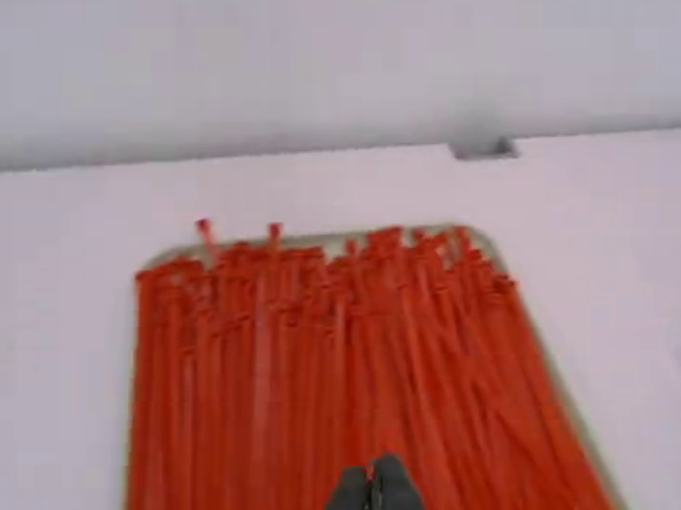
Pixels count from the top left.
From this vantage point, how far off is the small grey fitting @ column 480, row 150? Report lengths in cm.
Approximately 57.4 cm.
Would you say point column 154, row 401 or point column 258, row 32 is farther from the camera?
Point column 258, row 32.
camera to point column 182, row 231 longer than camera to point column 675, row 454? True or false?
True.
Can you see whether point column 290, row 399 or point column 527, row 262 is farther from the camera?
Point column 527, row 262.
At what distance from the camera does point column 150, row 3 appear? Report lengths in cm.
Approximately 44.9 cm.
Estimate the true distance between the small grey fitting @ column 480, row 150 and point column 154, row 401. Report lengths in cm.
Approximately 40.0 cm.
